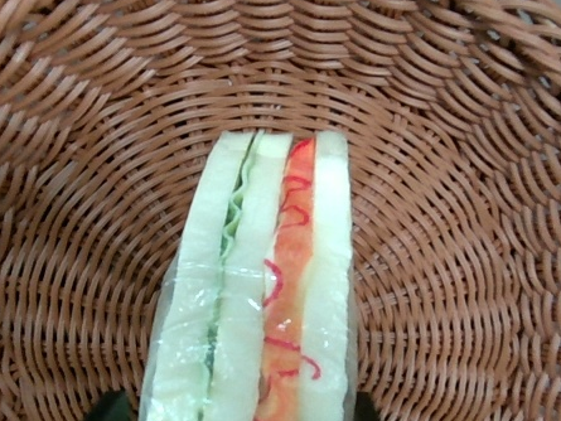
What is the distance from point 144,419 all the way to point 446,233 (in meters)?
0.14

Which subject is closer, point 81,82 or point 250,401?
point 250,401

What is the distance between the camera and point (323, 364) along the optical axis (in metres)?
0.12

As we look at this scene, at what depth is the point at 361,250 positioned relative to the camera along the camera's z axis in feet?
0.66

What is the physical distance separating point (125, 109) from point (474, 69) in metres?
0.13

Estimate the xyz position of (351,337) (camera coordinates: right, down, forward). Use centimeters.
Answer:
(1.9, 3.5, 13.1)

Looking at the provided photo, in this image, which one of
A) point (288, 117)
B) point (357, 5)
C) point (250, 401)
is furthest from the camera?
point (288, 117)

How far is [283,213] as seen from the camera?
14.9cm

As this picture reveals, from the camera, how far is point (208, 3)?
168 mm

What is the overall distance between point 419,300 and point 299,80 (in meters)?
0.10

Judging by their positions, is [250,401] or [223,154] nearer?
[250,401]

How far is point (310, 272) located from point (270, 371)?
31 mm

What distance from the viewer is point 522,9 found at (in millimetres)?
149

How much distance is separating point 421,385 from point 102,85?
0.18m

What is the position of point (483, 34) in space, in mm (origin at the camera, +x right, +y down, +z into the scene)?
(64, -55, 159)

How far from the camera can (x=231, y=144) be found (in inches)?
6.81

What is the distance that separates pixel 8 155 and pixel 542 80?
0.19 m

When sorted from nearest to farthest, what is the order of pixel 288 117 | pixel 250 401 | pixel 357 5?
pixel 250 401
pixel 357 5
pixel 288 117

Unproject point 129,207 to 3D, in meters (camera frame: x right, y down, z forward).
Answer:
(-0.061, -0.001, 0.196)

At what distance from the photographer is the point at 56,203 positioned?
0.637 ft

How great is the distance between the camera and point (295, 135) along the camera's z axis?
193 mm

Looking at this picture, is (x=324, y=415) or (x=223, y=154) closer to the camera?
(x=324, y=415)

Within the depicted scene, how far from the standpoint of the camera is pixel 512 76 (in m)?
0.16
